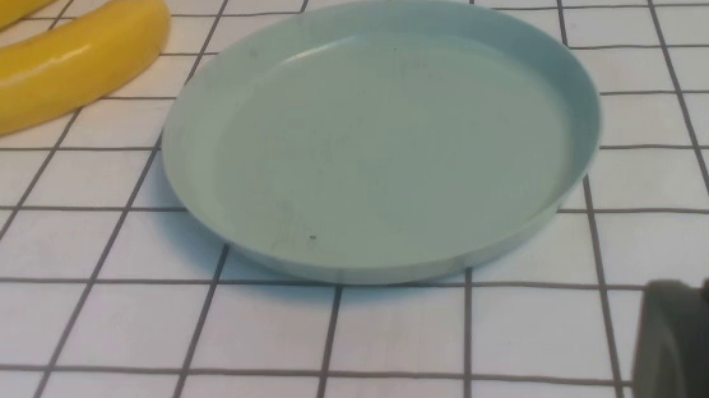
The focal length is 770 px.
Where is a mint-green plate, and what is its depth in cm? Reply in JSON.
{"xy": [370, 142], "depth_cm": 36.8}
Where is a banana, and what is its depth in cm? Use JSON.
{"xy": [60, 70], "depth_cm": 38.7}
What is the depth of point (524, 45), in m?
0.406
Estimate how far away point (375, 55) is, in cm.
42.2
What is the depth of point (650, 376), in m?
0.093
